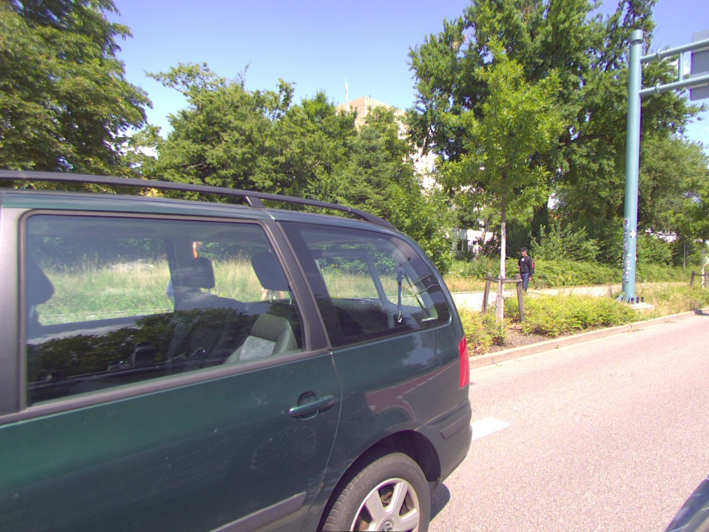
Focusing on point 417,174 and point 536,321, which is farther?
point 417,174

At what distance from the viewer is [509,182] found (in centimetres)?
839

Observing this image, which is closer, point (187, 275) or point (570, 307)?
point (187, 275)

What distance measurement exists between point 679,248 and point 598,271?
18.8 metres

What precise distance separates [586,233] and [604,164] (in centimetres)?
352

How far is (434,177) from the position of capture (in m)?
8.66

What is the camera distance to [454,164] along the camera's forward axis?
8181 millimetres

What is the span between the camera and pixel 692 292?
14411 millimetres

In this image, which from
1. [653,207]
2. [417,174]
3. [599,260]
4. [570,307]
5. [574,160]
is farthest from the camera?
[653,207]

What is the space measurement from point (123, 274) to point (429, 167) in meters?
7.98

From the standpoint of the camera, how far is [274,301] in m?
3.30

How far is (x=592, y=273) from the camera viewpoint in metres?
22.8

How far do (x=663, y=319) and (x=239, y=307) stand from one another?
474 inches

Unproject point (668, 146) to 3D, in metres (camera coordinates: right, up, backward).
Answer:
(22.76, 8.36, -31.24)

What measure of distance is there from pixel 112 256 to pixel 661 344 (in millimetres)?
9404

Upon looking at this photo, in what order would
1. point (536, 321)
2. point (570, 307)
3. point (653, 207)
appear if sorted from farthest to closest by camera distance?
point (653, 207)
point (570, 307)
point (536, 321)

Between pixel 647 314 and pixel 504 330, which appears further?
pixel 647 314

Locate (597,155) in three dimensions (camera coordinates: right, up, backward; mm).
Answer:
(12733, 5546, -22653)

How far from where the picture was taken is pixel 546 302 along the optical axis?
9476 mm

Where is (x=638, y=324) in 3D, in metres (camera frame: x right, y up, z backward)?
(6.62, -1.32, -10.10)

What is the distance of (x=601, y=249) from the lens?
81.5ft

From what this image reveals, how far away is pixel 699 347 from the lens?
25.3 ft

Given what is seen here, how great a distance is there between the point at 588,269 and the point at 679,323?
1245cm
